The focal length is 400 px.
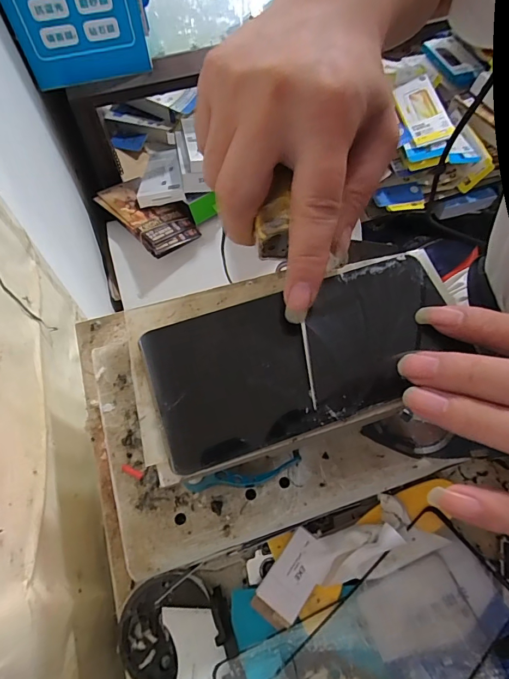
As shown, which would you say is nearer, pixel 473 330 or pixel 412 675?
pixel 473 330

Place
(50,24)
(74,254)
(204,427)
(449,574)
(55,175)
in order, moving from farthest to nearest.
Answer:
(74,254) → (55,175) → (50,24) → (449,574) → (204,427)

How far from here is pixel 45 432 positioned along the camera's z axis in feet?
1.151

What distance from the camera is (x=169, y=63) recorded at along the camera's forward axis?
782mm

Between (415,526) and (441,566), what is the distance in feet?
0.090

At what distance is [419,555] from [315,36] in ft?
0.973

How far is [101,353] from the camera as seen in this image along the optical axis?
0.253m

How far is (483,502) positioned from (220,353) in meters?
0.126

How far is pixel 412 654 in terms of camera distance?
0.766 feet

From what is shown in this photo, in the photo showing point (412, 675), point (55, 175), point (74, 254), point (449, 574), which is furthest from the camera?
point (74, 254)

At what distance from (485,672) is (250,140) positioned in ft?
1.030

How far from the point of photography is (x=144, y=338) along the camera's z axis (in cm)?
19.6

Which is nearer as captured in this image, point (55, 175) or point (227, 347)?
point (227, 347)

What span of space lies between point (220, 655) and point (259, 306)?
206mm

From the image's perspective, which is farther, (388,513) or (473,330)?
(388,513)

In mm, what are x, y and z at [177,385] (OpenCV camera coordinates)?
(-36, 22, 187)

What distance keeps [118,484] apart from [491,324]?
0.206m

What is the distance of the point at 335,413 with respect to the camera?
18.2 cm

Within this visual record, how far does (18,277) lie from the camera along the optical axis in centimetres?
40.4

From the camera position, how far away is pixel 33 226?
0.816 metres

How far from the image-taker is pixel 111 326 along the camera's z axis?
0.345 meters

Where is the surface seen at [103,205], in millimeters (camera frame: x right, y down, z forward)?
(-330, -292, 873)

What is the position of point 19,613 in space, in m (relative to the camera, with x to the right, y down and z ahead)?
(-0.144, 0.169, 0.246)
